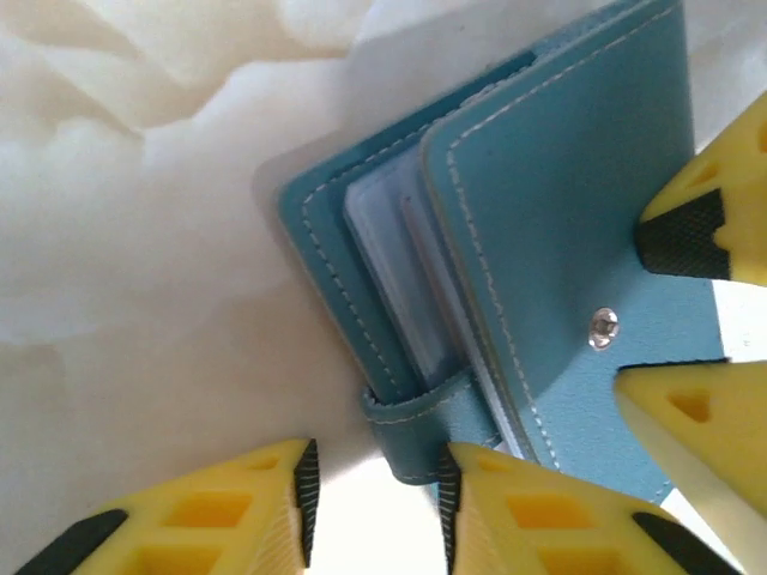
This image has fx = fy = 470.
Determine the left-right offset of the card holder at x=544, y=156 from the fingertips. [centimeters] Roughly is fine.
right 3 centimeters
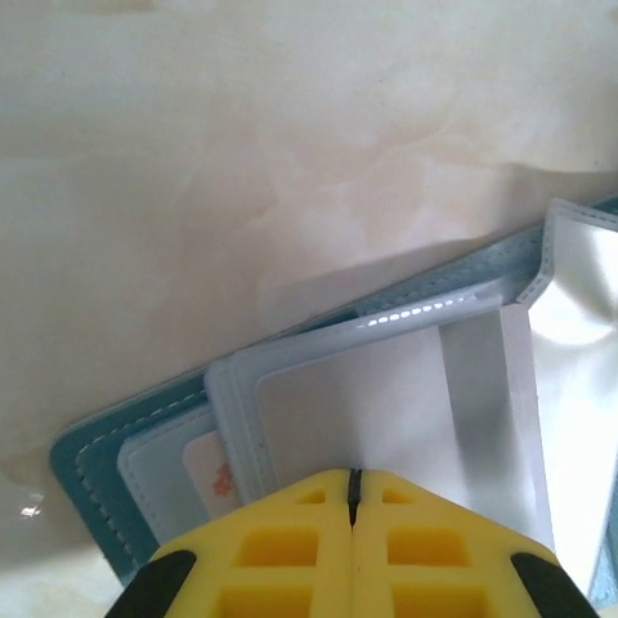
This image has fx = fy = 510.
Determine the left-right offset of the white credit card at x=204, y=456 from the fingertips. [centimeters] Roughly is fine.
left 3 centimeters
